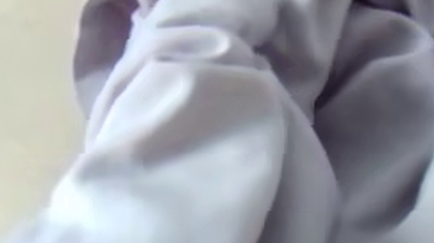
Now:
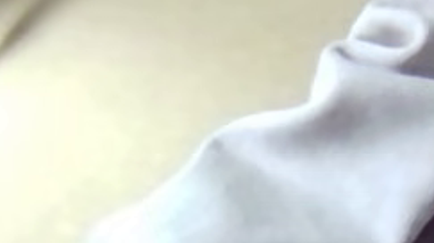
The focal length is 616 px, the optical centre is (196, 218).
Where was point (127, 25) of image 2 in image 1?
out of view
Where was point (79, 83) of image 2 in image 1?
out of view
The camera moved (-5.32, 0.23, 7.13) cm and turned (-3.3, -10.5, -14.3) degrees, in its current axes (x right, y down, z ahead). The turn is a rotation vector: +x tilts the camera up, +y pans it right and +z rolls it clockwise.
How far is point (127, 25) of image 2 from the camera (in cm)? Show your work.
Same point in image 1: out of view, so can't triangulate
Depth: about 27.8 cm
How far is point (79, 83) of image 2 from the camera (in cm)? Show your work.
Same point in image 1: out of view, so can't triangulate
Depth: about 28.0 cm
